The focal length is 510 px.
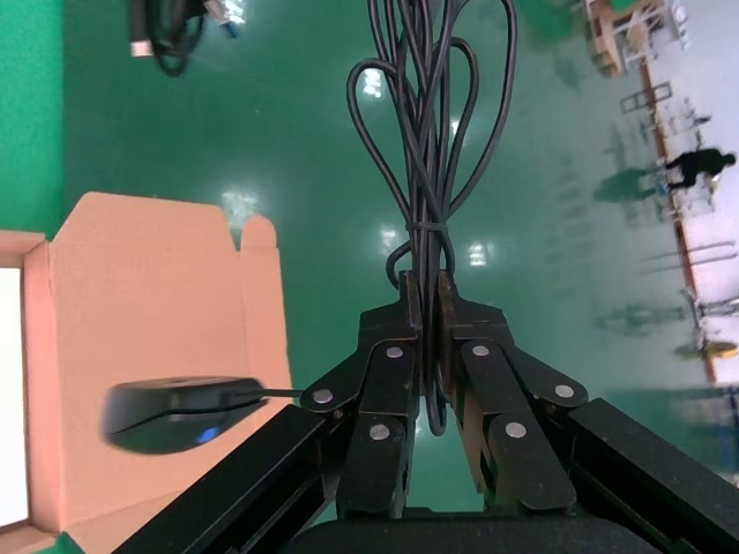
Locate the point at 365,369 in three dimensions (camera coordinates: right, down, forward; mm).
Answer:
(-1, 21, 112)

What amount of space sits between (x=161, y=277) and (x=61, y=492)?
19.0cm

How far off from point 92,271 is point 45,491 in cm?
18.0

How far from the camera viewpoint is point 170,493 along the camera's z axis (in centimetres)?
45.3

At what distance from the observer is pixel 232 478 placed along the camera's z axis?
8.3 cm

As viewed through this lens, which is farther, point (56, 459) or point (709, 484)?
point (56, 459)

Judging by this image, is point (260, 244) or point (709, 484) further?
point (260, 244)

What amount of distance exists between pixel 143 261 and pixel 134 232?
0.090 ft

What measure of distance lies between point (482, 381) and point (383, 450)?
0.092ft

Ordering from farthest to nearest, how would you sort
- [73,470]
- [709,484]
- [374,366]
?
[73,470] → [374,366] → [709,484]

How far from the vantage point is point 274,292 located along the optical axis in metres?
0.56

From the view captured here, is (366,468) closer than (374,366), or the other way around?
(366,468)

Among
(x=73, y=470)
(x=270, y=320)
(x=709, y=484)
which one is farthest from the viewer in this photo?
(x=270, y=320)

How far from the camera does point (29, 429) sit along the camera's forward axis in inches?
16.88

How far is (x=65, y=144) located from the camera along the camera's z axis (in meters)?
0.51

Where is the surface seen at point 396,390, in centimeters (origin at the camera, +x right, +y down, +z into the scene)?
(0.6, 2.3, 10.3)

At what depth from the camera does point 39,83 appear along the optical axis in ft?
1.61

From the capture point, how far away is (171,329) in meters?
0.47

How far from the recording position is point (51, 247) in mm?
421

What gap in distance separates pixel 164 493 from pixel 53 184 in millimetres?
302

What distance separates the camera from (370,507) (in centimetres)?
7.5

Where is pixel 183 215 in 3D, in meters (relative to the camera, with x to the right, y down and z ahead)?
(-0.182, -0.061, 0.505)

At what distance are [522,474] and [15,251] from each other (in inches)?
19.13
